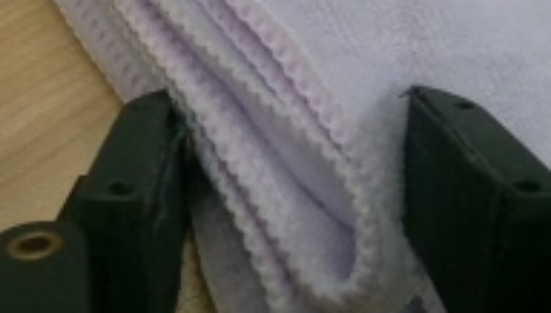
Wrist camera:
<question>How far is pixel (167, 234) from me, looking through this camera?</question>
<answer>7.9cm</answer>
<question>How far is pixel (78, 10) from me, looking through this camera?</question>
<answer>11.1cm</answer>
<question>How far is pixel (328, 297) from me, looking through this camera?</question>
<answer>8.4cm</answer>
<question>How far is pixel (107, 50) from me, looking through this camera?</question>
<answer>10.7cm</answer>
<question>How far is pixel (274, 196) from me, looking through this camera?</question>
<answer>8.6cm</answer>
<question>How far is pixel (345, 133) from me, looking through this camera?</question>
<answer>8.5cm</answer>
